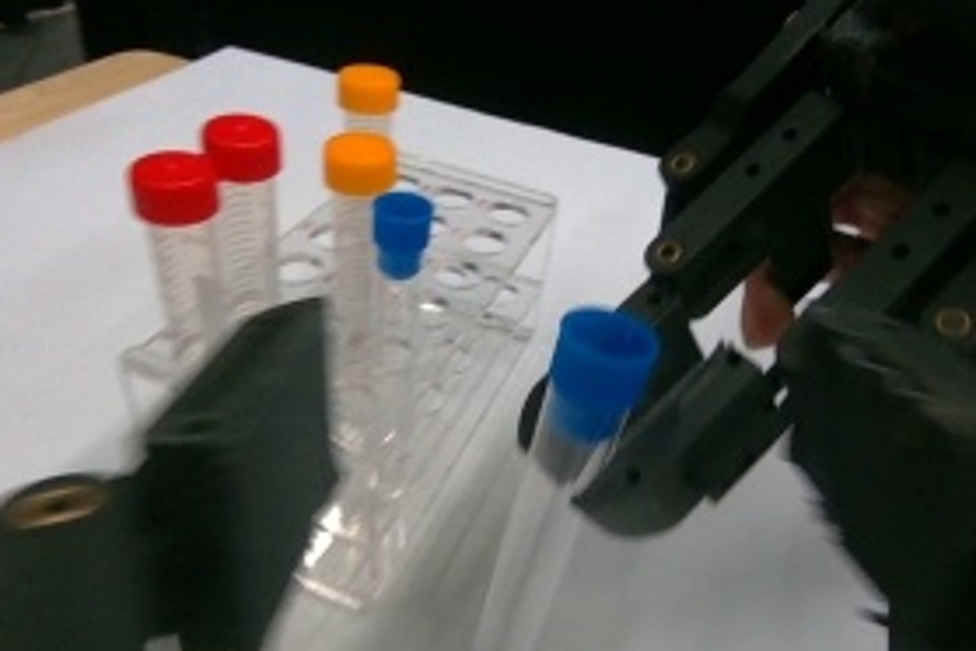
Q: quick one: x, y, z of the blue-capped tube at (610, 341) from the camera in centimetres? axes x right, y down, z forward.
A: (2.0, 0.2, 13.1)
